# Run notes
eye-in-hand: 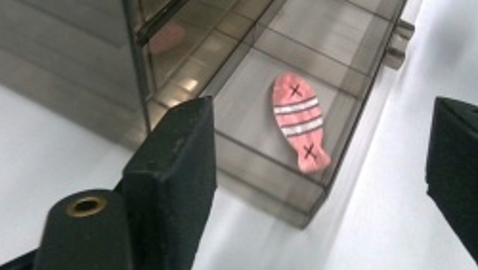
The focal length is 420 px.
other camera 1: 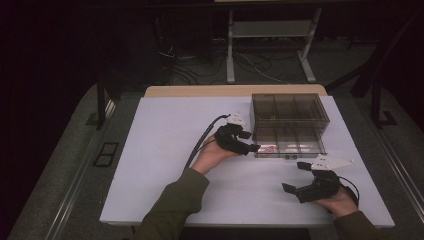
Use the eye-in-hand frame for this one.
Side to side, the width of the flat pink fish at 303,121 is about 2.2 centimetres.
